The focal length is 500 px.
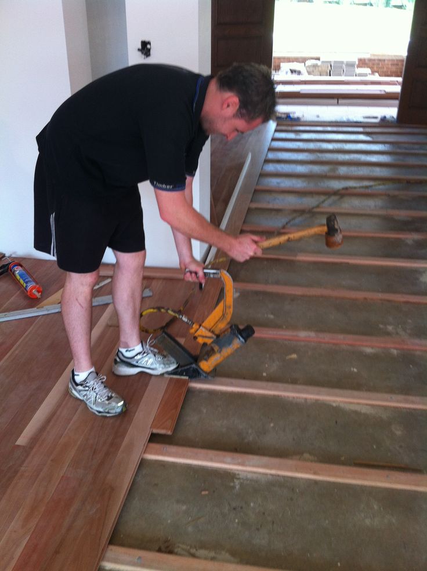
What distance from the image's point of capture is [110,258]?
10.2 feet

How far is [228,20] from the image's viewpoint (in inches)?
282

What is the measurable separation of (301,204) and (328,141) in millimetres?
1827

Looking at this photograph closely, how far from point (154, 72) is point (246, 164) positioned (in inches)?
127

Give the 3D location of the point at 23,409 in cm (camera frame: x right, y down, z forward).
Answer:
(-71, 47, 186)

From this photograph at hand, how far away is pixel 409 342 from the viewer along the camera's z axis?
2262 millimetres

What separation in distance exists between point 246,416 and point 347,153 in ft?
11.9

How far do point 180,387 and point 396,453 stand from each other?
821 mm

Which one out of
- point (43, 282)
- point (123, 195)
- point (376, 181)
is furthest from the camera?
point (376, 181)

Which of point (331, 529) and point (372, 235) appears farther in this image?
point (372, 235)

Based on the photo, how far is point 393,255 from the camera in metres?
3.11

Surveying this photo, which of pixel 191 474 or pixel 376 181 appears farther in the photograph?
pixel 376 181

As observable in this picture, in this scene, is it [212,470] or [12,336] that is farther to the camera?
[12,336]

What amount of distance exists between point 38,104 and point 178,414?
1887 mm

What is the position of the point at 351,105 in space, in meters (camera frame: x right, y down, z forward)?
(2.18, -2.85, 7.85)

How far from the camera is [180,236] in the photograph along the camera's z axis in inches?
73.6

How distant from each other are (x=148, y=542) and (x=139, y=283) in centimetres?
92

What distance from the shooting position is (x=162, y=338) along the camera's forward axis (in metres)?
2.03

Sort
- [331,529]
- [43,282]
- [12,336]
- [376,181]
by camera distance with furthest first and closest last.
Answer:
[376,181], [43,282], [12,336], [331,529]

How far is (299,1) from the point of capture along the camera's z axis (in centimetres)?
1213

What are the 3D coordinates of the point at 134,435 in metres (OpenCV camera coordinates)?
(-0.27, 0.52, 1.72)

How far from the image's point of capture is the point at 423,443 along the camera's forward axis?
1747 mm

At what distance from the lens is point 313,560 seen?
1354mm
